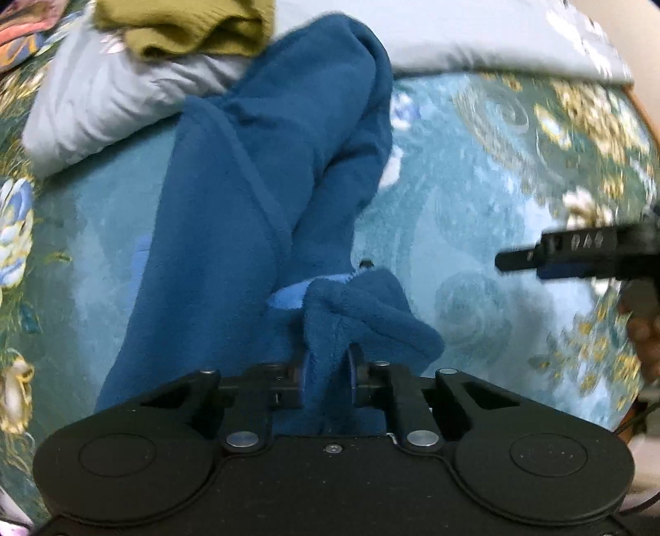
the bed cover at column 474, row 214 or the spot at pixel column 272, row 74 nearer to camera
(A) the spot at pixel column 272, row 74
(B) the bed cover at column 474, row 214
(A)
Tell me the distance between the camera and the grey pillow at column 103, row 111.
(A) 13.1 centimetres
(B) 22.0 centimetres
(B)
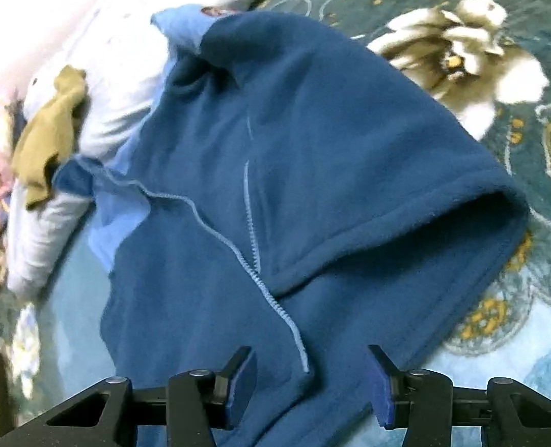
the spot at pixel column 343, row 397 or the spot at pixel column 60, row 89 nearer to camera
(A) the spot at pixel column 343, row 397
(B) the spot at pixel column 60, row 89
(A)
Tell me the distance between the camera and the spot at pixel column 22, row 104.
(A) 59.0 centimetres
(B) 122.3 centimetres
(B)
